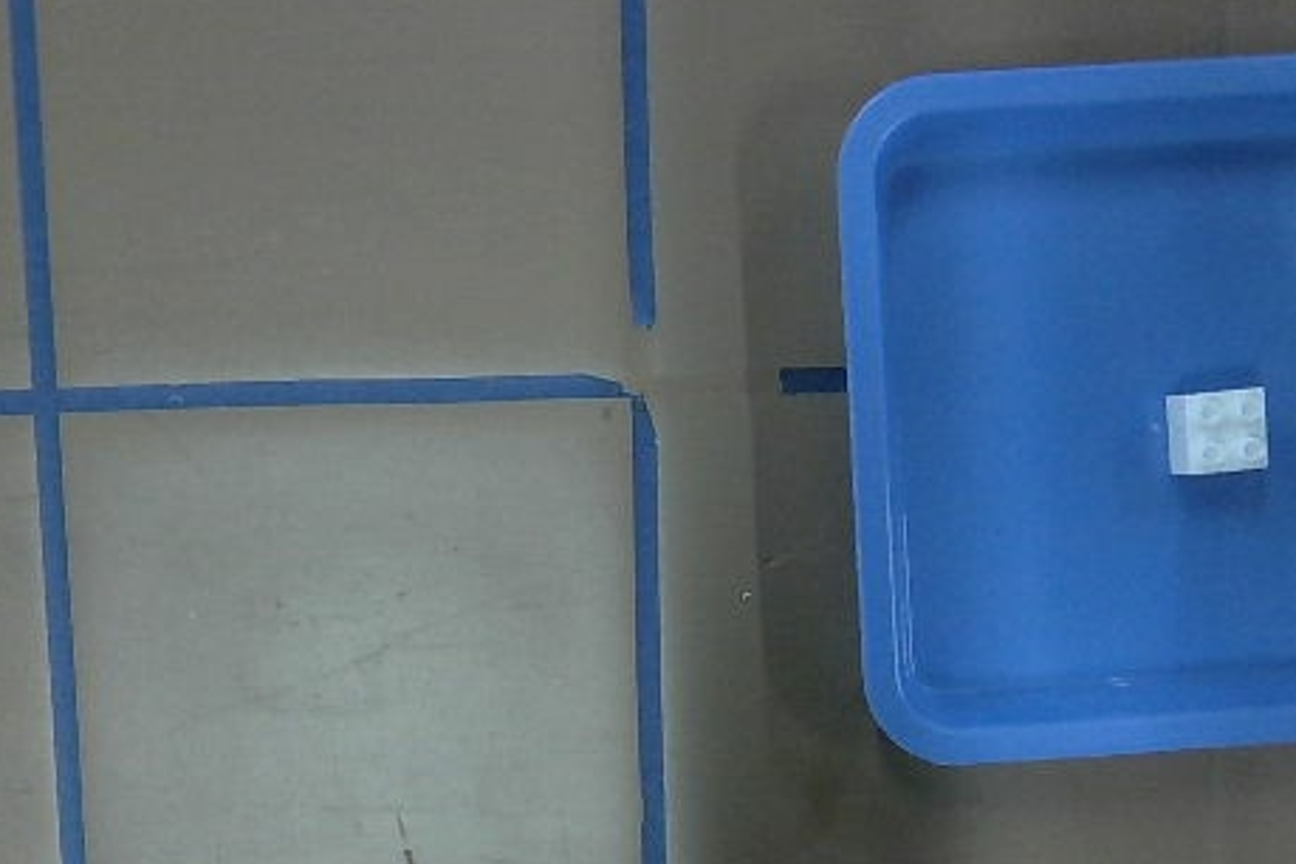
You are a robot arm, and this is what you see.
Q: Find the true width of the loose block. Tell me briefly.
A: 3.8cm or so.
Q: Compute the depth of the tray in camera coordinates. Answer in a sentence.
A: It's 54.4cm away.
